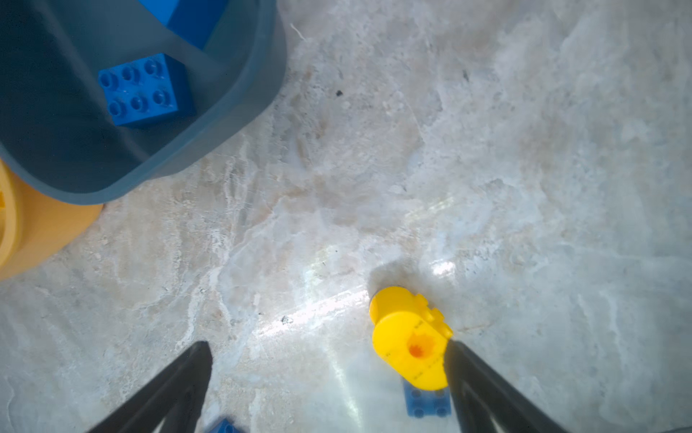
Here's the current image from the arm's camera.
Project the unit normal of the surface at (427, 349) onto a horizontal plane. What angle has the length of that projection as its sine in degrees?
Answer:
roughly 1°
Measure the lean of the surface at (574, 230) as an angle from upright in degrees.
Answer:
roughly 90°
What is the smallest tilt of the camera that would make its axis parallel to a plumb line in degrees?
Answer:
roughly 13°
